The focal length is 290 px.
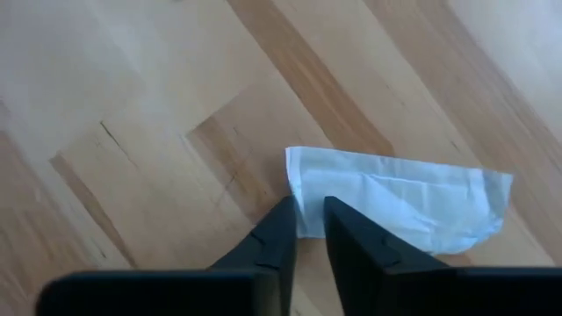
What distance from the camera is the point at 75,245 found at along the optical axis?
100 mm

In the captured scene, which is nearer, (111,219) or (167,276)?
(167,276)

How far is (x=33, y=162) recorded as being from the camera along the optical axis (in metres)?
0.10

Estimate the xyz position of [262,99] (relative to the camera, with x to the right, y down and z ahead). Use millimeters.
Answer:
(-9, -22, 104)

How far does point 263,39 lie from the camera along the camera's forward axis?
10.3 cm

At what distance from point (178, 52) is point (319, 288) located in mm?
101

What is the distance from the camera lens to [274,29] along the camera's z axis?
103 mm

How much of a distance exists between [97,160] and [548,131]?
0.570 feet

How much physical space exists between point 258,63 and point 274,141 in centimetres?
2.9

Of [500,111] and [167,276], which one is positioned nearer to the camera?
[167,276]

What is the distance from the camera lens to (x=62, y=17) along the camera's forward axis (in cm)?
9.7

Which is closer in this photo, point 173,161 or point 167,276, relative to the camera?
point 167,276

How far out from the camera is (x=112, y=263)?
10.1 cm

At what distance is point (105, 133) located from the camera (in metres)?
0.10

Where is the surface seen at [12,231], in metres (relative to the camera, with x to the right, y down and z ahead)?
(-0.095, 0.025, 0.098)

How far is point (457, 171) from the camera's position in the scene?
10.8cm

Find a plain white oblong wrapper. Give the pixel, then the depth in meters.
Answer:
[399,201], 0.104 meters

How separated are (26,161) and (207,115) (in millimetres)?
64
